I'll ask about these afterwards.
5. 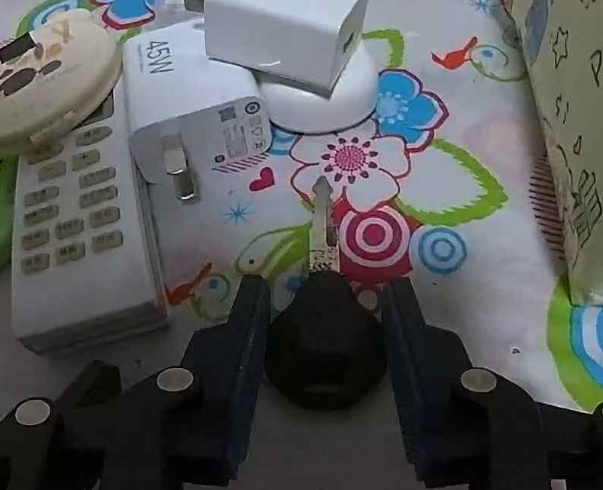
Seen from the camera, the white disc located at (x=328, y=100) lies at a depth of 152 millimeters.
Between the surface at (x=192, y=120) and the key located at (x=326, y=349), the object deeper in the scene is the surface at (x=192, y=120).
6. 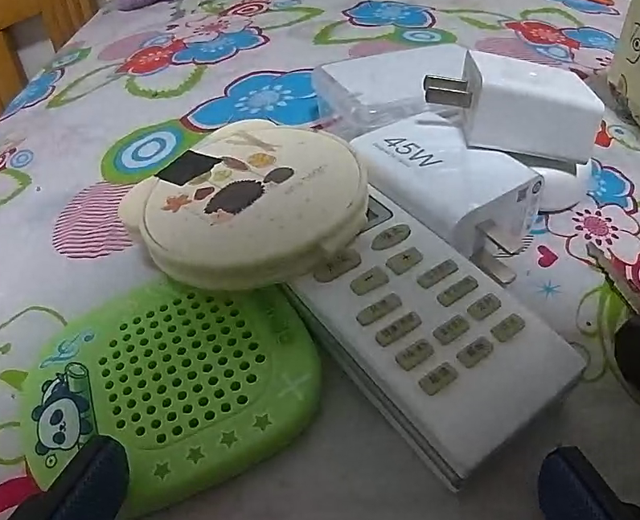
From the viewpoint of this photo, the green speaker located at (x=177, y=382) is 132 millimeters away.
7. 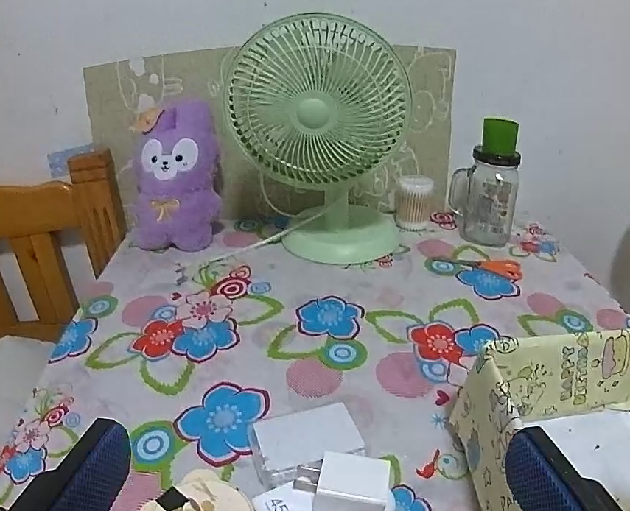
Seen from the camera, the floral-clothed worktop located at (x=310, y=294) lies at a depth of 551 millimeters.
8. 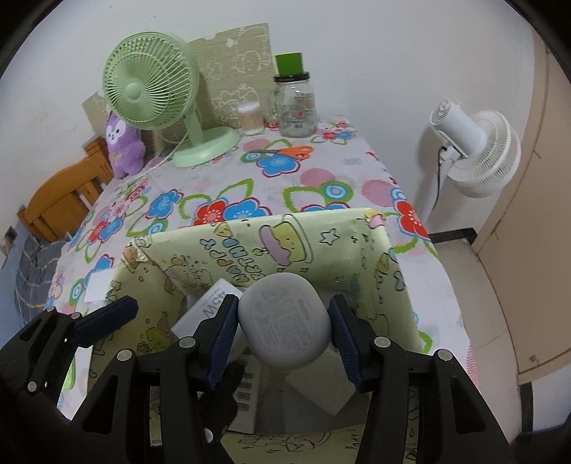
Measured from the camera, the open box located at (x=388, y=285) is 109 millimeters away.
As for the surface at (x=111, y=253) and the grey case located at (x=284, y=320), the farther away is the surface at (x=111, y=253).
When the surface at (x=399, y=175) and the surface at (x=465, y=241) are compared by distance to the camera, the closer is the surface at (x=399, y=175).
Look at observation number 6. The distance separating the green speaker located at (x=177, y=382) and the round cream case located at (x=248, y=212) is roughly 53 millimeters.
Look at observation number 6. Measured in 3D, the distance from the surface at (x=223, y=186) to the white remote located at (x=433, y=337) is 82 millimeters.
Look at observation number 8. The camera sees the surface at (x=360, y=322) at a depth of 92 millimeters.
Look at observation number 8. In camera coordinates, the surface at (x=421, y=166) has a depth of 646 millimeters.
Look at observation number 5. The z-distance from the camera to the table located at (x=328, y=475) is 109 millimeters.
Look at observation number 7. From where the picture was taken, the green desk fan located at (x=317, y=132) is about 495 millimeters away.
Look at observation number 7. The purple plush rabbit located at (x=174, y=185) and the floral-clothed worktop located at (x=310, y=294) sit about 260 millimeters from each other.
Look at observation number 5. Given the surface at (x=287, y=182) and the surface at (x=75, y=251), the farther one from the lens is the surface at (x=287, y=182).
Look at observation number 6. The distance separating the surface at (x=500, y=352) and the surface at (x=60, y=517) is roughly 104 millimeters.
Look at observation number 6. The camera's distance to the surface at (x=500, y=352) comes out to 114 millimeters.
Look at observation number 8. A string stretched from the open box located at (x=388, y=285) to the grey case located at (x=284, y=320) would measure 59 millimeters.
